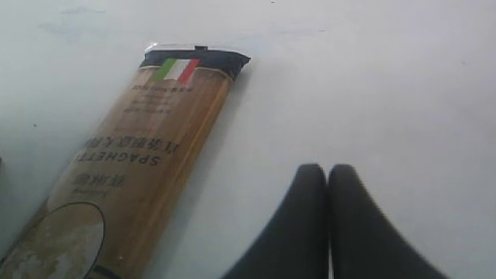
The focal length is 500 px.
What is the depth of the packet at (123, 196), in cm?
33.5
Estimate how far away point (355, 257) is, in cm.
7.6
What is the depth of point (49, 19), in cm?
56.2
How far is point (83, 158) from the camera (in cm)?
33.1
